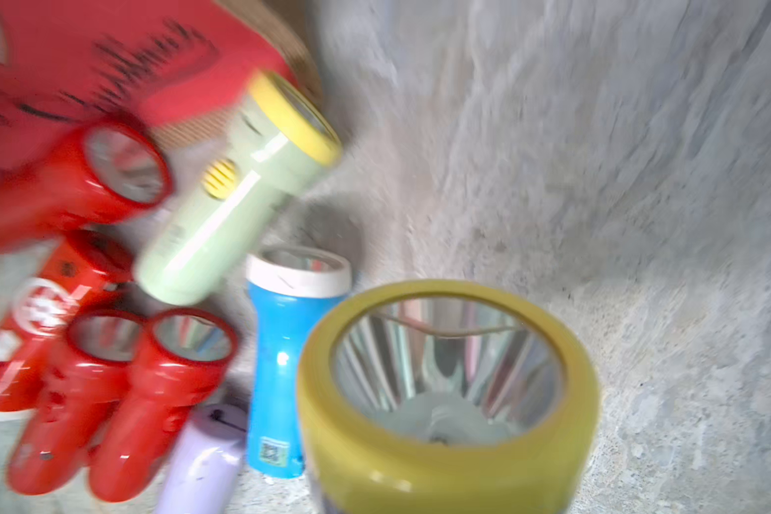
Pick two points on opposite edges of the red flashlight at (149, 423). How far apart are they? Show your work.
Physical size ≈ 12.1 cm
Endpoints: (113, 501), (202, 311)
Size in the image = √((202 − 113)² + (501 − 311)²) = 210 px
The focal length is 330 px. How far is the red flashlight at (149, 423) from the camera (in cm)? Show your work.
Depth = focal length × physical size ÷ size in the image = 330 × 12.1 ÷ 210 = 19.0 cm
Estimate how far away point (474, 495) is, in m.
0.053
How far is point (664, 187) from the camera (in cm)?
16.7
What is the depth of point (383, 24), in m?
0.177
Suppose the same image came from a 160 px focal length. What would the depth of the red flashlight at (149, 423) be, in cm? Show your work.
Depth = focal length × physical size ÷ size in the image = 160 × 12.1 ÷ 210 = 9.2 cm
